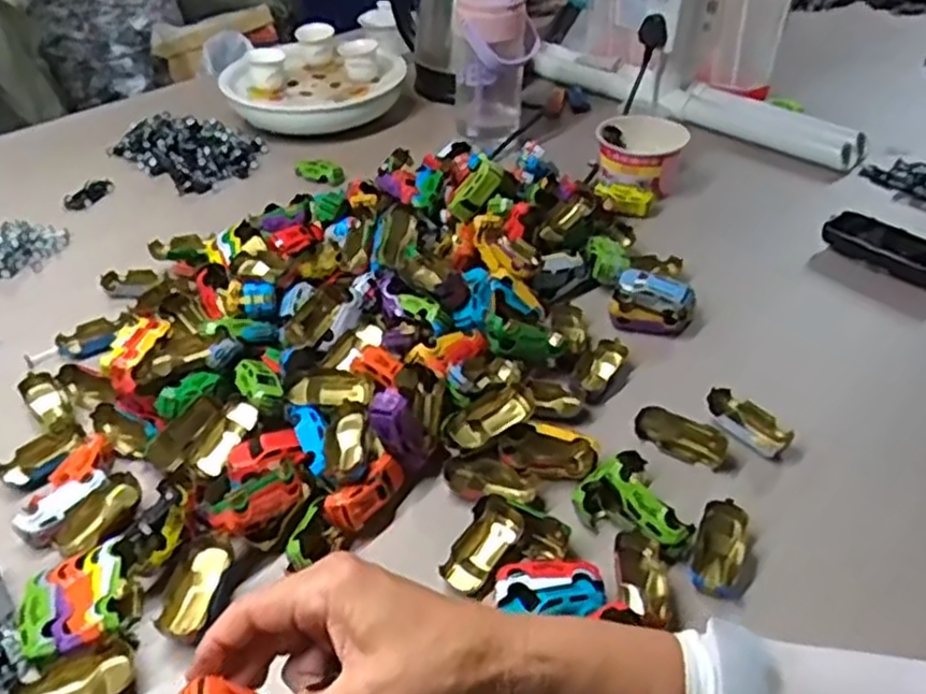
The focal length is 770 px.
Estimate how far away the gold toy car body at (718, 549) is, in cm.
48.5
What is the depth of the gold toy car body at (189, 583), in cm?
47.5
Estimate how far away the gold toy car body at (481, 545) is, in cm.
49.4
